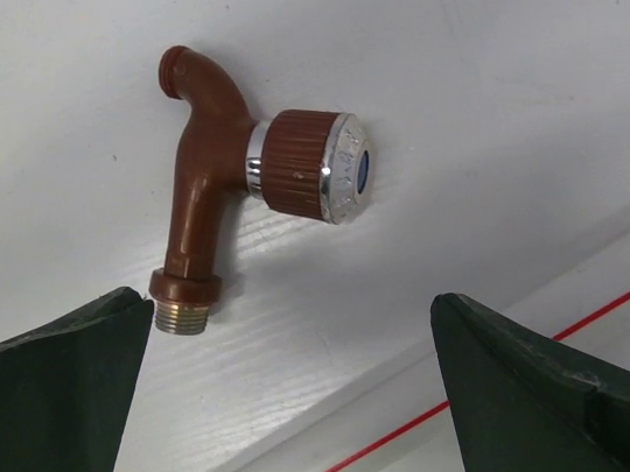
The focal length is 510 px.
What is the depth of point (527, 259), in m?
0.19
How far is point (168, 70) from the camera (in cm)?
18.9
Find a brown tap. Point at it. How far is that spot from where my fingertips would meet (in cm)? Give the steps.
Where the fingertips would meet: pixel (289, 303), depth ≈ 14.9 cm
Brown tap: pixel (293, 161), depth ≈ 16.6 cm
Ahead = object depth − fingertip depth = 16.6 − 14.9 = 1.7 cm
Right of the fingertips ≈ 0.1 cm
Down from the fingertips ≈ -4.4 cm
Total distance = √(ahead² + right² + down²) = √(1.7² + 0.1² + (-4.4)²) = 4.7 cm
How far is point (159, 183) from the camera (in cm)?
21.2
